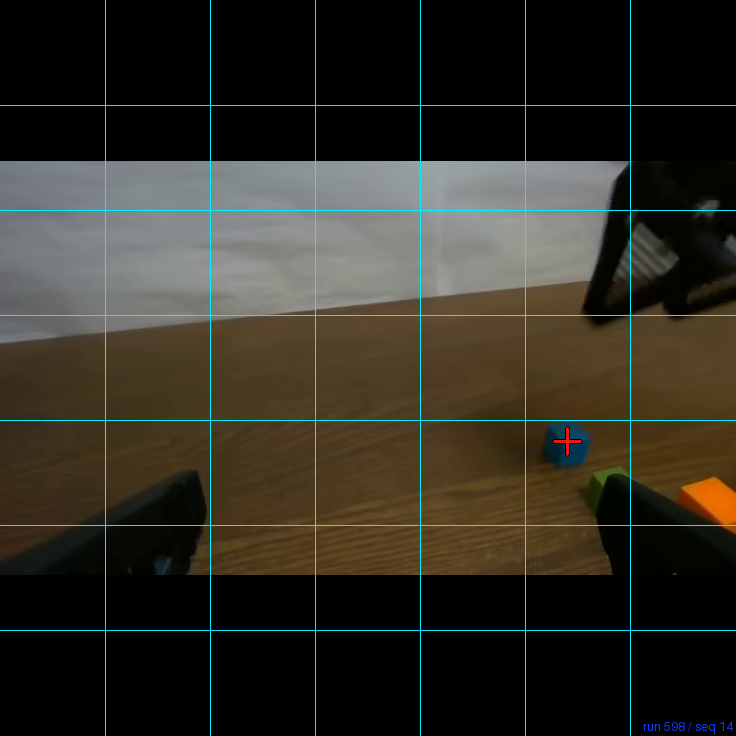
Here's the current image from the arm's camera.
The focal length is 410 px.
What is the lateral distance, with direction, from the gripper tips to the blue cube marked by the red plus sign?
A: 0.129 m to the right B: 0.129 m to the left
A
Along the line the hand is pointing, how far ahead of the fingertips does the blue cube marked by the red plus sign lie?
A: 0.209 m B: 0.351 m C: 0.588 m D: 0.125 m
A
